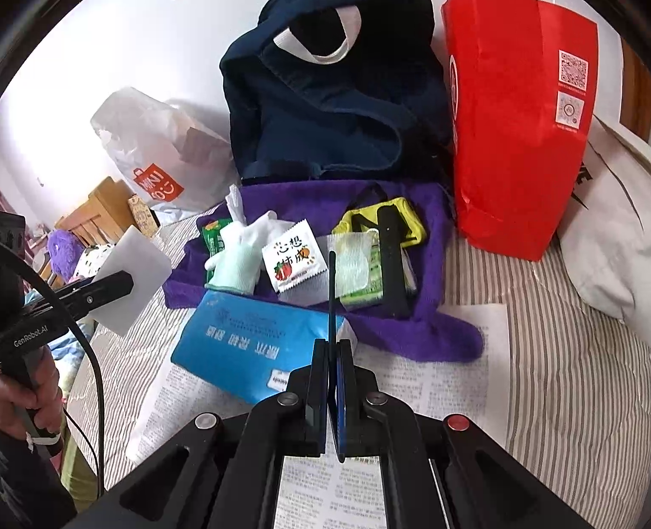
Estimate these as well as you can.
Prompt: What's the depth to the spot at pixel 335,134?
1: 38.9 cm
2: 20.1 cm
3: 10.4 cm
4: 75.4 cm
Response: 1

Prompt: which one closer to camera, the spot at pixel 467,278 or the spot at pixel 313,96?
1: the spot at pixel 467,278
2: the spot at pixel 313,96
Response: 1

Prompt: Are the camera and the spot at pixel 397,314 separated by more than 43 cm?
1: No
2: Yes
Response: 1

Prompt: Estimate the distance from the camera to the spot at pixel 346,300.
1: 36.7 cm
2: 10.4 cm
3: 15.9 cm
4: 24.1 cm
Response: 4

